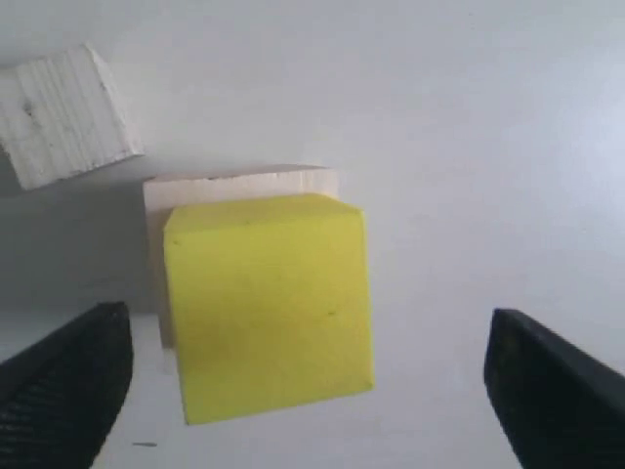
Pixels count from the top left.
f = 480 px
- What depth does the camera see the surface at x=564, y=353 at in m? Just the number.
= 0.095
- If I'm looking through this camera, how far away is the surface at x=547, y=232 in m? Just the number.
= 0.321
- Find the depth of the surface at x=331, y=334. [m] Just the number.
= 0.146
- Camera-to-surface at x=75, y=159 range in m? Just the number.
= 0.209
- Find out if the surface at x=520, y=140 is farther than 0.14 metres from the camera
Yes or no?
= yes
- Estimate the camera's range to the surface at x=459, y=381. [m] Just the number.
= 0.320
